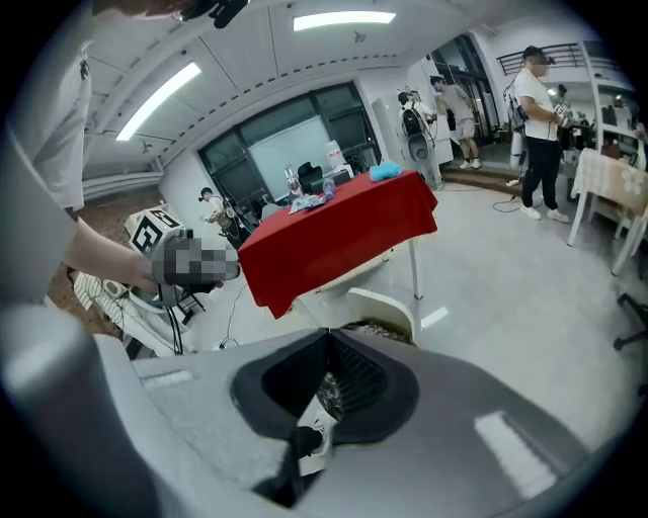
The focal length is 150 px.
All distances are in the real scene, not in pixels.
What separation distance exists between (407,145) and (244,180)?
11.119 ft

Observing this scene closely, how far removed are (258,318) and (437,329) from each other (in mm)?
1559

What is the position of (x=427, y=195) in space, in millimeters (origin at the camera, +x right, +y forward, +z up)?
(424, 558, 245)

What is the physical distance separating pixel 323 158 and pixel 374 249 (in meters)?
3.132

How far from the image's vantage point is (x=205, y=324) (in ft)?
5.603

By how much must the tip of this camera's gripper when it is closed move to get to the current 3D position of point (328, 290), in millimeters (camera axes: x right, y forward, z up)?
(18, 1281, -291)

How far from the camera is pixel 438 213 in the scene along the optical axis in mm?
1689

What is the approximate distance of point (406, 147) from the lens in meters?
2.384

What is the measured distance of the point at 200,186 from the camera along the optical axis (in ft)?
7.850

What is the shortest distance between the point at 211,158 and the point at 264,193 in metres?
1.483

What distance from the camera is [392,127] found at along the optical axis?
7.290 feet

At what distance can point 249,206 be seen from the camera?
313.4cm

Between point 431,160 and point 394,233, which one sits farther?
point 431,160

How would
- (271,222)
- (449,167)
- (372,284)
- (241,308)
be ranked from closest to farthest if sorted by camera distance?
(271,222) → (372,284) → (241,308) → (449,167)

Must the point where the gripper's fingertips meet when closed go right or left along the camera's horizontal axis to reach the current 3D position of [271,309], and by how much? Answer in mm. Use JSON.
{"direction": "left", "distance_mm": 259}

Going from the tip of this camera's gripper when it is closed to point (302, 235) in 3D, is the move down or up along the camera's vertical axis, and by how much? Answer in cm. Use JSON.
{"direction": "up", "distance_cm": 12.4}

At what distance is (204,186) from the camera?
2410 mm

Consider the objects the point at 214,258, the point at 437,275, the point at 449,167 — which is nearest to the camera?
the point at 214,258

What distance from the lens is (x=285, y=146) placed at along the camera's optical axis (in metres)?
2.755

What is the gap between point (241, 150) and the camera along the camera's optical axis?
102.46 inches

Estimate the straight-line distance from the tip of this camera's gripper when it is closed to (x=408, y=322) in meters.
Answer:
0.295

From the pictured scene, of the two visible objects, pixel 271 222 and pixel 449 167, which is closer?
pixel 271 222

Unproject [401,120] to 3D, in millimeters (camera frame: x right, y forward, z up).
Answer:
(1380, 2153, 2478)

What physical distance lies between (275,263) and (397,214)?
0.540 metres

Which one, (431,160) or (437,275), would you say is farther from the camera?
(431,160)

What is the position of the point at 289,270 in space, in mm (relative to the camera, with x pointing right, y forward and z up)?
(-162, 634, -72)

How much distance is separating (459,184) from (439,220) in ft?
4.970
